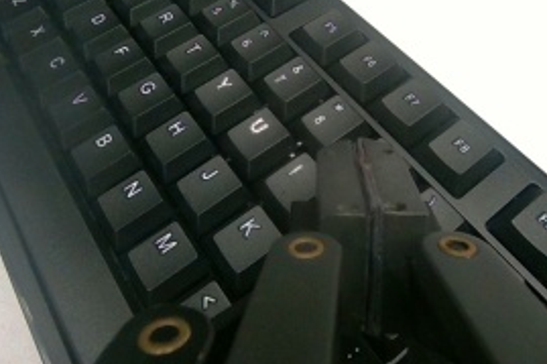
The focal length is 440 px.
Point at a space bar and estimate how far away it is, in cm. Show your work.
Position in the image: (88, 306)
Edges: (20, 225), (74, 202)
Span in the image = sqrt((74 - 20)**2 + (225 - 202)**2) = 59 px
Physical span ~ 1.5 cm
Distance from the camera = focal length * physical span / span in the image = 440 * 1.5 / 59 = 11.2 cm
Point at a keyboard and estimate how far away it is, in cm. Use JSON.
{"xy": [125, 29], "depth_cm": 14.8}
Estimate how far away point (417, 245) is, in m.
0.071
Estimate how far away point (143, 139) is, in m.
0.127
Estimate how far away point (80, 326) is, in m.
0.102
